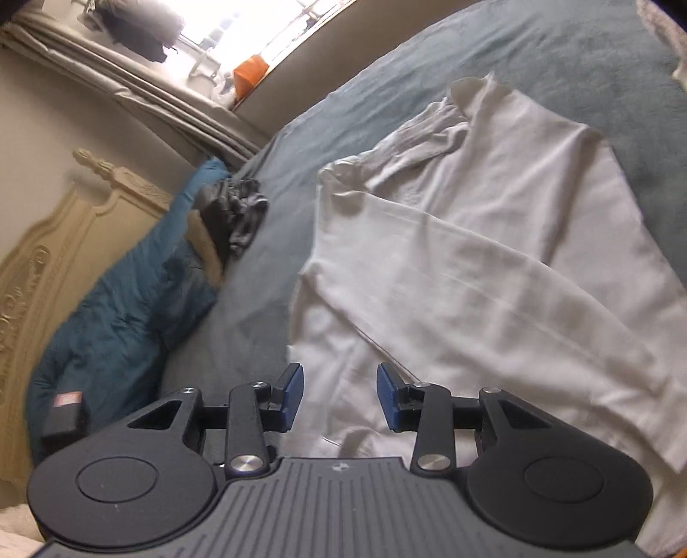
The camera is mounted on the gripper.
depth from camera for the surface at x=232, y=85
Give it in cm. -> 157.0 cm
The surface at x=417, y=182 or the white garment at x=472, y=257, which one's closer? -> the white garment at x=472, y=257
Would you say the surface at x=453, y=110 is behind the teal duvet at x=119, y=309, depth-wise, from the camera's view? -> no
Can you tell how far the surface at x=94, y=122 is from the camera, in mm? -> 1174 mm
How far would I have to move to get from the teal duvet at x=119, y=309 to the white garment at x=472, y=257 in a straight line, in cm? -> 100.0 cm
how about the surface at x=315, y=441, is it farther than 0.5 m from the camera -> no
